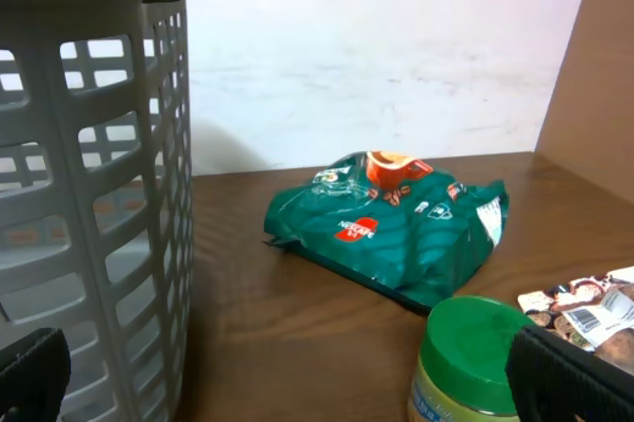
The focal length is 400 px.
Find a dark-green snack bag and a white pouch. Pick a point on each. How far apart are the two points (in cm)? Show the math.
Dark-green snack bag: pixel (396, 226), depth ≈ 36.2 cm
White pouch: pixel (627, 304), depth ≈ 30.3 cm
Gap across the image ≈ 17.5 cm
Depth gap = 36.2 − 30.3 = 5.9 cm
Distance = √(gap across the image² + depth gap²) = √(17.5² + 5.9²) = 18.5 cm
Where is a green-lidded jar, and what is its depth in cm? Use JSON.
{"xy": [470, 365], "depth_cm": 20.3}
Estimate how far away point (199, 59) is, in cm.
54.1
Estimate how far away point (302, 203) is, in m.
0.40
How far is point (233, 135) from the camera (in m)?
0.60
